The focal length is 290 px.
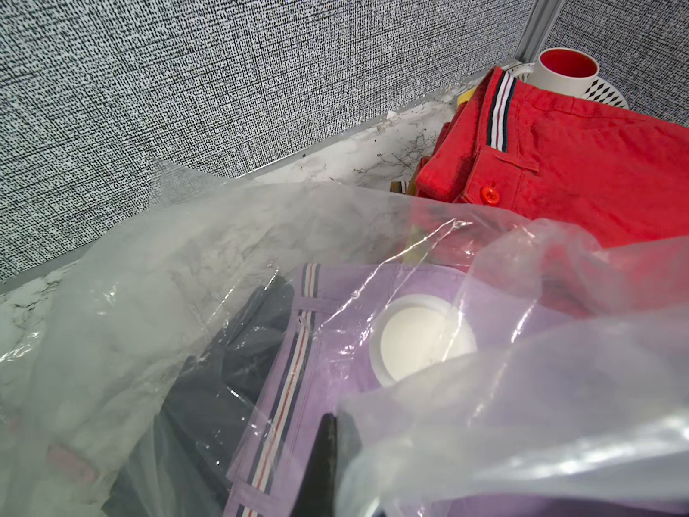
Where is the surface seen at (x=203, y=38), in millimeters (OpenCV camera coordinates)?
(-171, -248, 341)

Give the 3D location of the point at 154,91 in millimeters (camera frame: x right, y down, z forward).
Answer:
(-235, -193, 344)

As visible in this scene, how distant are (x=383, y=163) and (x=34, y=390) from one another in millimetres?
515

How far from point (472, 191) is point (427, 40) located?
0.429 meters

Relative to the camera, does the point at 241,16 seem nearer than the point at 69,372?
No

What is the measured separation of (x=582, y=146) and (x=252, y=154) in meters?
0.425

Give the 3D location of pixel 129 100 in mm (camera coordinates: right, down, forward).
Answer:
(-260, -179, 335)

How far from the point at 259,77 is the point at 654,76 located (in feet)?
2.212

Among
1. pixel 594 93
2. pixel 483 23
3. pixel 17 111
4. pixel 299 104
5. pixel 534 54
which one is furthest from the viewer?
pixel 534 54

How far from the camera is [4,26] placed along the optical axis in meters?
0.249

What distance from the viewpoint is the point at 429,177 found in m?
0.247

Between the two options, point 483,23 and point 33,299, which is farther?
point 483,23

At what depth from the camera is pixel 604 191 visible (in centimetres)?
27.4

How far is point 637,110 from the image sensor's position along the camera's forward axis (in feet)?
1.865

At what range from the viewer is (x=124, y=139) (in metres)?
0.357

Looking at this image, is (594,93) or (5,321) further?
(594,93)

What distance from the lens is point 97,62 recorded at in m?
0.299

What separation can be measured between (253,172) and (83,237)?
25.9 centimetres

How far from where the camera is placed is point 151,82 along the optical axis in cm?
33.8

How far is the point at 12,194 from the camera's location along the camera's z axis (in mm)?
325

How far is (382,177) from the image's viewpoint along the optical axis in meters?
0.457

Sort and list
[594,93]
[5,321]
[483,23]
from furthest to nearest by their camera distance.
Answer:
[483,23] → [594,93] → [5,321]

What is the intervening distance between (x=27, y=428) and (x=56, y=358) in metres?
0.064
